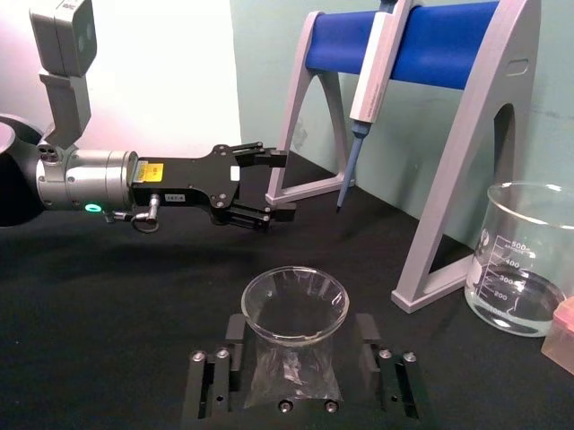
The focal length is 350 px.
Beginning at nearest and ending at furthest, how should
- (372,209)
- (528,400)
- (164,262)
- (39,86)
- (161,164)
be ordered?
(528,400)
(161,164)
(164,262)
(372,209)
(39,86)

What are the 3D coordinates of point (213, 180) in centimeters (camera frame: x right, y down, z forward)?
(-6.6, -3.2, 32.6)

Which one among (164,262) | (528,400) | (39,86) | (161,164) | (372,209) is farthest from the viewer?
(39,86)

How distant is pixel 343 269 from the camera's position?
0.411m

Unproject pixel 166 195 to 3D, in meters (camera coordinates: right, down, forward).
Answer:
(-0.108, -0.018, 0.322)

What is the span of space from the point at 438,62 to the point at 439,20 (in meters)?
0.037

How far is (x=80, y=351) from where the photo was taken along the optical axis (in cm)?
30.8

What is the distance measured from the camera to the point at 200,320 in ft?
1.112

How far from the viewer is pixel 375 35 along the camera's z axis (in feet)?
1.109

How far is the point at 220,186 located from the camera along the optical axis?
0.322 meters

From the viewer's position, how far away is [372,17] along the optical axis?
376 millimetres

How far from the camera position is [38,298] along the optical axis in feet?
1.216

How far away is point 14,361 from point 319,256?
0.314 metres

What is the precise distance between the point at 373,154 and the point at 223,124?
0.589 metres

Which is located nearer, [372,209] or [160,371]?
[160,371]

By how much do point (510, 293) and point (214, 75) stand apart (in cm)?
88.9

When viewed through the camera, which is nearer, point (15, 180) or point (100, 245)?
point (15, 180)

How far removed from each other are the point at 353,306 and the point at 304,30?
367 millimetres

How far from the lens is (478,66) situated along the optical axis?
274 mm

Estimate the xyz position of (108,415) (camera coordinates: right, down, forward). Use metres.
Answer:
(-0.128, 0.146, 0.256)

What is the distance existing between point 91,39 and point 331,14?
305mm

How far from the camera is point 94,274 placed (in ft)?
1.334

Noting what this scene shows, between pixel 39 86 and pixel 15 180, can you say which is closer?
pixel 15 180
